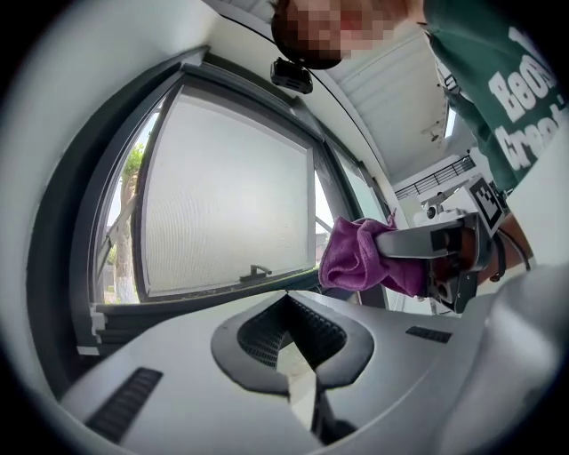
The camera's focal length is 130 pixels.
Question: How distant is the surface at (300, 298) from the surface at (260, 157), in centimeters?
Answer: Approximately 60.8cm

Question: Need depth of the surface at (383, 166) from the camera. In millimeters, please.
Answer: Approximately 2310mm

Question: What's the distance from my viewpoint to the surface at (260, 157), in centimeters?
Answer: Approximately 56.0cm

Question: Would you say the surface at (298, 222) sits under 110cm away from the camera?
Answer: Yes

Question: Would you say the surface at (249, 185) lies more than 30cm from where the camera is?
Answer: Yes

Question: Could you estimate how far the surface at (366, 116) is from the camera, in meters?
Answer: Approximately 1.376m

